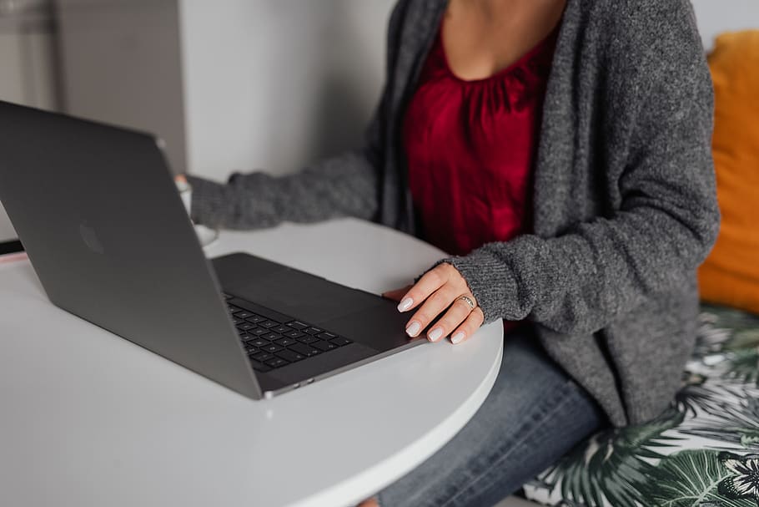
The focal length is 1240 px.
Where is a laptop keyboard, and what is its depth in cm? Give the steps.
Pixel: (278, 336)
Edge pixels: (232, 321), (350, 342)
Size in the image = √((350 − 232)² + (342 − 321)²) = 120 px
Real size ≈ 11.7 cm
Depth = focal length × real size ÷ size in the image = 1240 × 11.7 ÷ 120 = 120.9 cm
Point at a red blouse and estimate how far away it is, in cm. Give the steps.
Pixel: (475, 149)
Edge pixels: (453, 252), (555, 30)
Size in the image = √((555 − 453)² + (252 − 30)²) = 244 px
Real size ≈ 31.4 cm
Depth = focal length × real size ÷ size in the image = 1240 × 31.4 ÷ 244 = 159.6 cm
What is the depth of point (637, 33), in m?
1.40
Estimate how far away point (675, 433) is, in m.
1.46
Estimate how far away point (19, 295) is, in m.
1.34
